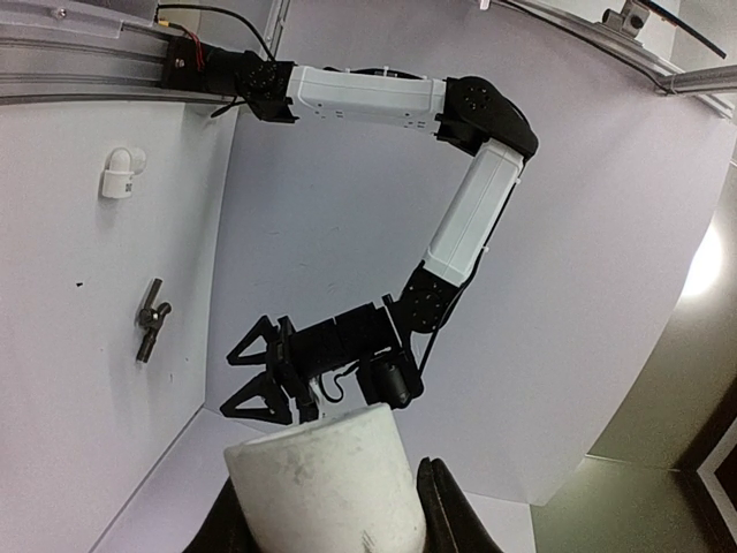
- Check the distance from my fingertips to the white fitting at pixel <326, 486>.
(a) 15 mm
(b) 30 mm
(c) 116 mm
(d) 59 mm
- (b) 30 mm
